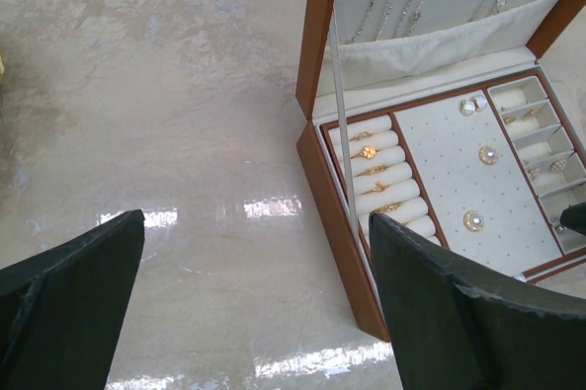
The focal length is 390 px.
[INFO] jaw tips to the box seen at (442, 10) forward along the approach axis: 17.9 centimeters
[INFO] L/R of the box w.r.t. gripper: Right
[INFO] distance from fingertips to the jewelry seen at (370, 152): 17.4 centimeters
